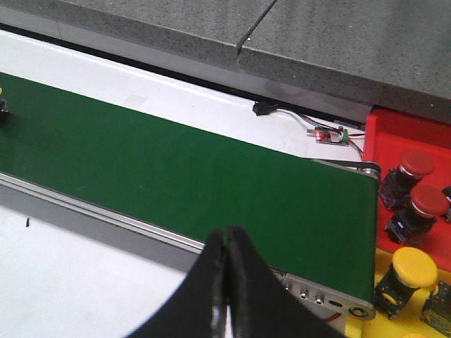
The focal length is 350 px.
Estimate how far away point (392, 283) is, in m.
0.330
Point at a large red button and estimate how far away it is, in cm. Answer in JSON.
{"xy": [428, 198], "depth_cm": 36.4}
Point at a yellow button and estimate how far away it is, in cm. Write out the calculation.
Position in the image: (416, 267)
Edges: (394, 267), (436, 267)
Apparent span = 436 - 394 = 42 px
True span: about 3.7 cm
Depth = focal length * true span / apparent span = 350 * 3.7 / 42 = 30.8 cm
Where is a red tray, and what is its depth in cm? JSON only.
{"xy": [393, 132], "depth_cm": 53.7}
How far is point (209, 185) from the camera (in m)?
0.371
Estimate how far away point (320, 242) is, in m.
0.330
